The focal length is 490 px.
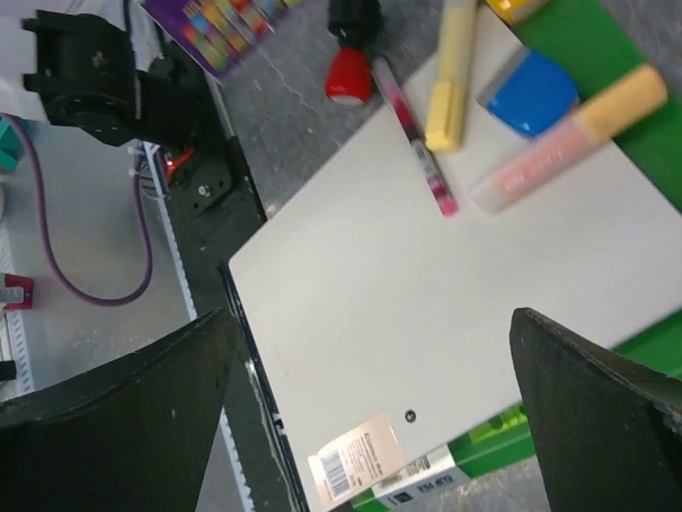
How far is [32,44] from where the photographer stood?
381mm

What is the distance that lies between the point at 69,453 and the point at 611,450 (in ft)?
0.287

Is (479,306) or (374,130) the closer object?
(479,306)

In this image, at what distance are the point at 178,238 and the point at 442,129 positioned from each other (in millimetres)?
312

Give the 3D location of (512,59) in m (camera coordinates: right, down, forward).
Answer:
(0.106, -0.122, 0.294)

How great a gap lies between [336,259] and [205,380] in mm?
261

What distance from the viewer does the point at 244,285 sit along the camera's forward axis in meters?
0.448

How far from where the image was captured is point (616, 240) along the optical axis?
0.257 meters

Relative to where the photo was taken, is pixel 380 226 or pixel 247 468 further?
pixel 247 468

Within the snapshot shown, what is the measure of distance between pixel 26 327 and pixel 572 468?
77.7 cm

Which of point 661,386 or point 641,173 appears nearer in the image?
point 661,386

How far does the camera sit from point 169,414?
10.5cm

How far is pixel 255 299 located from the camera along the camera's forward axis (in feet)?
1.429

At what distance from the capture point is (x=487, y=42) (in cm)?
32.9

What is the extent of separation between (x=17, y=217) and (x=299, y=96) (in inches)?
21.29

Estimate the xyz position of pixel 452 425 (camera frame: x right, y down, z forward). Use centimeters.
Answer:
(7.0, 10.5, 29.6)

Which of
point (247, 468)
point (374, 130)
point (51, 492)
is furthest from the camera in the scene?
point (247, 468)

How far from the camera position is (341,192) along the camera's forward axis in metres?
0.392

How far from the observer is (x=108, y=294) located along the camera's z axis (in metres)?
0.589

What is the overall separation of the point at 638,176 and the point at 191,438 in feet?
0.847

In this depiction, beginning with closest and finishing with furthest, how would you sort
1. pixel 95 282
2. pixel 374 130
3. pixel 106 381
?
pixel 106 381, pixel 374 130, pixel 95 282

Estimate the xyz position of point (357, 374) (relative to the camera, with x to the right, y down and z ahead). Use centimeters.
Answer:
(1.3, 8.5, 34.9)

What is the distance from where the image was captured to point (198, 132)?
0.494 meters
